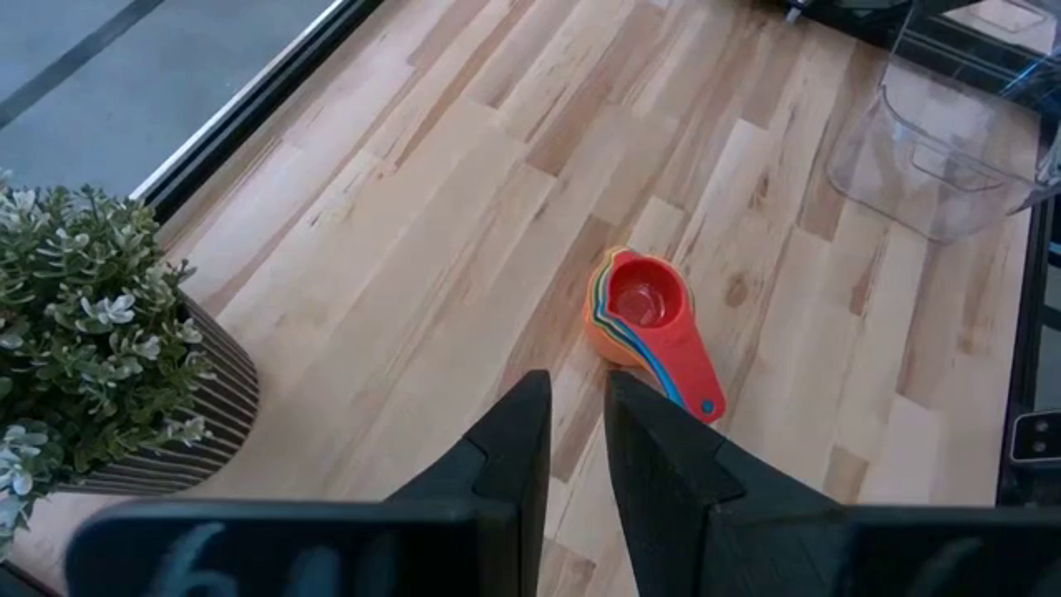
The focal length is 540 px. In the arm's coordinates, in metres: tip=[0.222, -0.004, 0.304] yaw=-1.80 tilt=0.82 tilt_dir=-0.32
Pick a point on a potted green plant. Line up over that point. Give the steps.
Potted green plant: pixel (130, 380)
Spot straight below the gripper: (507, 522)
Gap right in the picture ~ -0.190 m
Gap up in the picture ~ 0.047 m
Picture right, in the arm's axes = (cos(yaw), sin(yaw)) = (cos(-1.80), sin(-1.80)) = (-0.227, -0.974)
Picture up, in the arm's axes = (-sin(yaw), cos(yaw)) = (0.974, -0.227)
Move = gap right * picture right + gap up * picture up = -0.190 * (-0.227, -0.974) + 0.047 * (0.974, -0.227) = (0.089, 0.174) m
Target = tip + move = (0.222, -0.004) + (0.089, 0.174) = (0.311, 0.170) m
Distance to move = sqrt(0.089**2 + 0.174**2) = 0.195 m
Lined up before the move (within 0.02 m)? 0.195 >= 0.02, so no
